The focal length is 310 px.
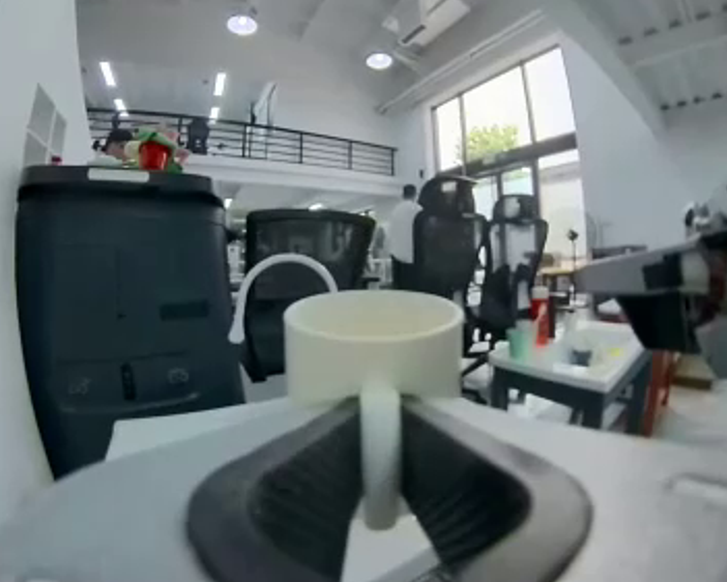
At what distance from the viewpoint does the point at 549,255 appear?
4.59 meters

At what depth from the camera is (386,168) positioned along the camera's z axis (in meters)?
6.89

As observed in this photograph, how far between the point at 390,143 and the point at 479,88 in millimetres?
2427

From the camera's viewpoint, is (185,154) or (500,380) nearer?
(185,154)

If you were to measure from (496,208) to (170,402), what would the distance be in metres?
1.75

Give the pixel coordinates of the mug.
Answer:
(375, 342)

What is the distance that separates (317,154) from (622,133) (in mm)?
5327

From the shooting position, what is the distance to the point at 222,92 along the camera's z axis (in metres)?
4.88

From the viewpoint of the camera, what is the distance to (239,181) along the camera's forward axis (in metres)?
4.91

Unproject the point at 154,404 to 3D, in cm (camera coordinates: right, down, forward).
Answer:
(-49.7, 28.8, 66.3)

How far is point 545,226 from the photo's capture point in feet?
5.53

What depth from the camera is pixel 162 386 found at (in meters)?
0.67

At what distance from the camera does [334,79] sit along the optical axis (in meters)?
5.72

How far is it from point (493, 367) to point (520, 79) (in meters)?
5.69

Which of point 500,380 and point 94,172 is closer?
point 94,172

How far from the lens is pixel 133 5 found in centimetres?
326.9

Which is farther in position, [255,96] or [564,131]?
[255,96]

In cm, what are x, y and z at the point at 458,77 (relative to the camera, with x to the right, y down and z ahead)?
(188.4, -409.3, 505.0)
